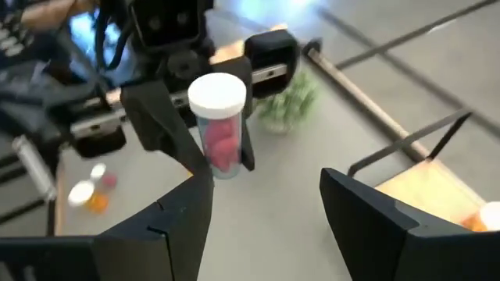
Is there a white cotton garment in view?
no
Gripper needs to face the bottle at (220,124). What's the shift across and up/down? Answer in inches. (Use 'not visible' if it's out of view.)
left: 0.9 inches; up: 0.9 inches
